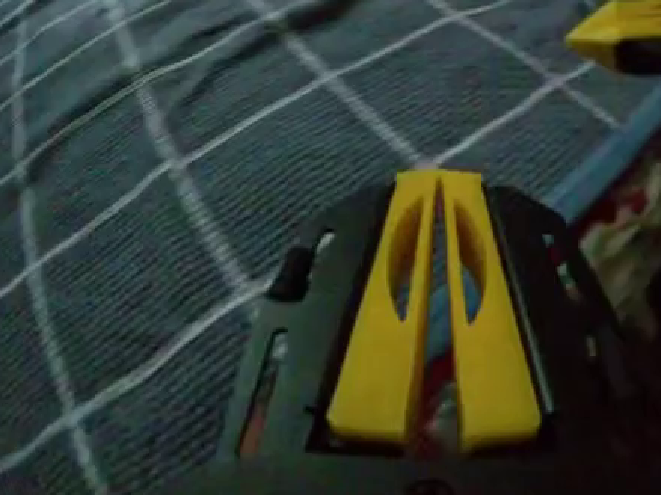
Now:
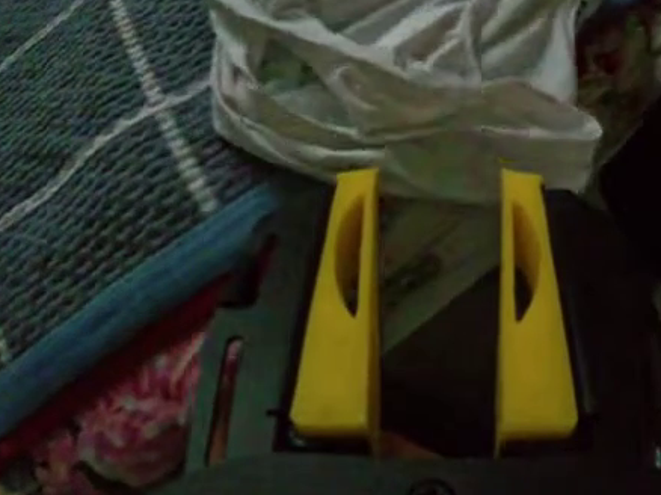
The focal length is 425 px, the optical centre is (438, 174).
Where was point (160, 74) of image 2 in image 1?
[244, 261]
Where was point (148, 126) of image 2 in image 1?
[241, 315]
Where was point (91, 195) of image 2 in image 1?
[192, 381]
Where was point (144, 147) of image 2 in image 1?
[240, 335]
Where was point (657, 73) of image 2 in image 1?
out of view
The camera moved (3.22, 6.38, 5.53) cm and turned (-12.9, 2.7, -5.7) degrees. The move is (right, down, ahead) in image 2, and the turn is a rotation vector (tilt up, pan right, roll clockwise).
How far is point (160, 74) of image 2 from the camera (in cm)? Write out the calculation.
In image 1: (244, 261)
Lens distortion: too large to triangulate
Depth ~ 30.8 cm
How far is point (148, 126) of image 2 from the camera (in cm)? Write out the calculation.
In image 1: (241, 315)
Lens distortion: too large to triangulate
Depth ~ 28.4 cm
